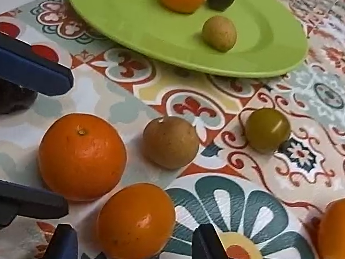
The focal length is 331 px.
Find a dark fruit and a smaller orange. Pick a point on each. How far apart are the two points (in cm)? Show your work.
Dark fruit: at (12, 99), depth: about 17.1 cm
Smaller orange: at (136, 222), depth: about 12.4 cm
Offset across the image: about 8.7 cm
Depth offset = 17.1 - 12.4 = 4.7 cm
Distance = sqrt(offset across the image^2 + depth offset^2) = sqrt(8.7^2 + 4.7^2) = 9.9 cm
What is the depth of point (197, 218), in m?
0.158
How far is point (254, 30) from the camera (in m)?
0.281
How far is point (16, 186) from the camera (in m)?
0.109
